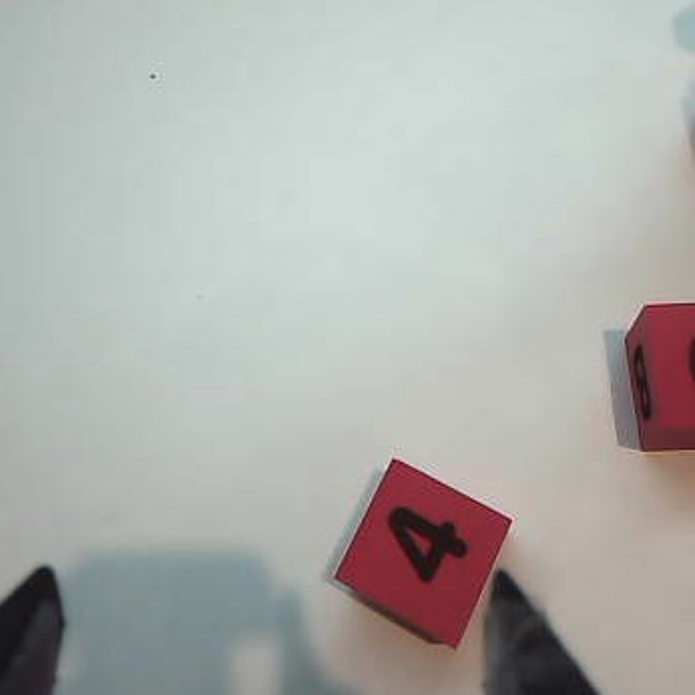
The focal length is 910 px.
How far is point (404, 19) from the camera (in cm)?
49.2
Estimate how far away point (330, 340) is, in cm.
43.0
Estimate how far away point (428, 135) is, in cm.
46.4
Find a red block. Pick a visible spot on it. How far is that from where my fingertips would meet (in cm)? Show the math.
Where the fingertips would meet: pixel (269, 605), depth ≈ 9.5 cm
Red block: pixel (424, 547), depth ≈ 34.4 cm
Ahead = object depth − fingertip depth = 34.4 − 9.5 = 24.9 cm
Right of the fingertips ≈ 3.4 cm
Down from the fingertips ≈ 7.8 cm
Total distance = √(ahead² + right² + down²) = √(24.9² + 3.4² + 7.8²) = 26.3 cm
